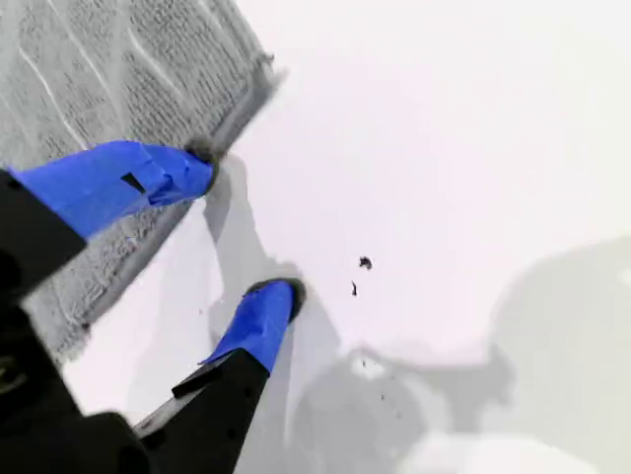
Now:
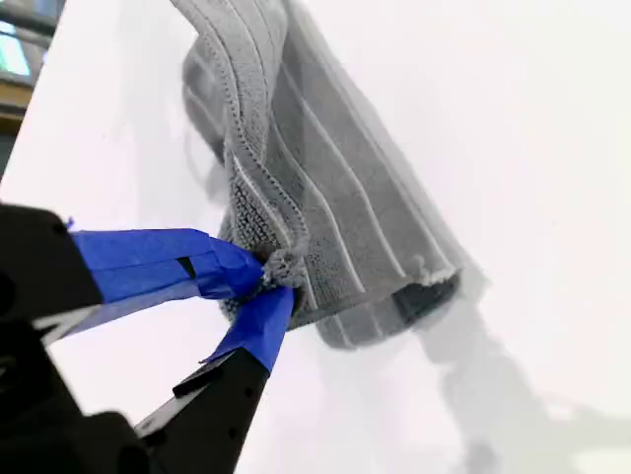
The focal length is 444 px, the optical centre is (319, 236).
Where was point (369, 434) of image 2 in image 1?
out of view
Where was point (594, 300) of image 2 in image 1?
hidden
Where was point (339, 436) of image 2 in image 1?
out of view
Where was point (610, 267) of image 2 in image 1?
hidden
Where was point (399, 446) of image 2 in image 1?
out of view
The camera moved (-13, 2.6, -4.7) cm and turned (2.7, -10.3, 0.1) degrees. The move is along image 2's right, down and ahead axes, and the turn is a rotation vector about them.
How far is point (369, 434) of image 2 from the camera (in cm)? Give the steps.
Same point in image 1: out of view, so can't triangulate
Estimated depth ≈ 26.5 cm
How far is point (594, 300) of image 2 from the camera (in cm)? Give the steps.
Same point in image 1: hidden, so can't triangulate
Estimated depth ≈ 20.3 cm
